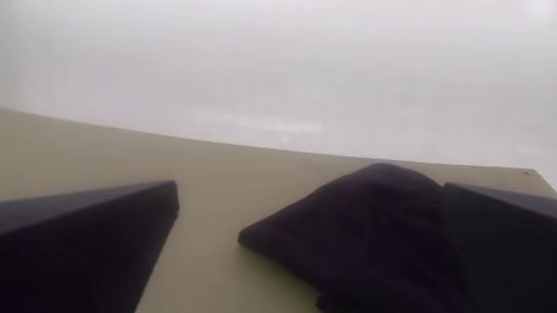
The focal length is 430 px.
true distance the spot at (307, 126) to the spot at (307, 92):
5.5 centimeters.
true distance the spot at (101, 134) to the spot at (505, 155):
63.4 centimeters.
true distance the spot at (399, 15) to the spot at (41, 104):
70.4 centimeters.
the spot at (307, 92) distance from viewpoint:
66.4 centimeters.
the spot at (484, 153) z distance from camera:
64.9 centimeters.
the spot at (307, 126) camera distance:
68.2 centimeters.
